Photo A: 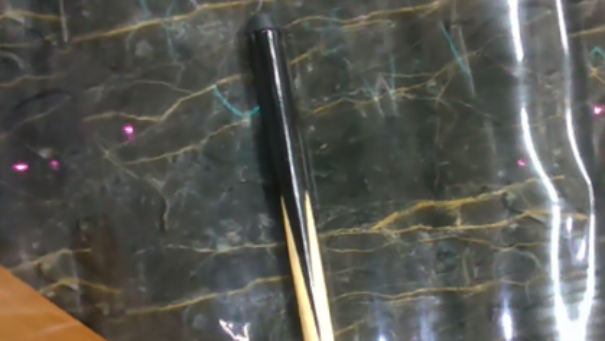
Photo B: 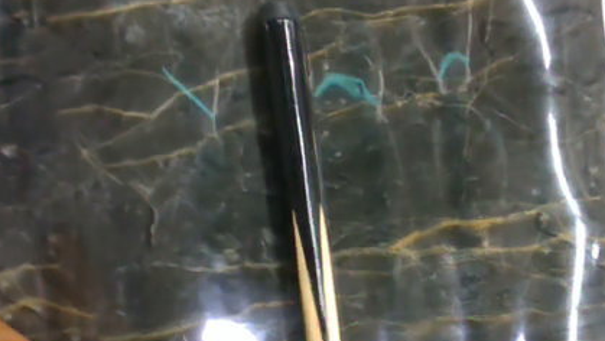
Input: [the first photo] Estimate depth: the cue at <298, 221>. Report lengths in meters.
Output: 0.335 m.
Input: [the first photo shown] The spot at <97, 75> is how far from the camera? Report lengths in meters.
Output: 0.359 m.
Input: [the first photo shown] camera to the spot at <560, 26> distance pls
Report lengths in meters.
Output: 0.316 m.
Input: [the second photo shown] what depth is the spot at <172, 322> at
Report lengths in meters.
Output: 0.312 m.
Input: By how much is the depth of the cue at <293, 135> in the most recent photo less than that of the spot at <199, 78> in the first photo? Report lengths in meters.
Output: 0.051 m.
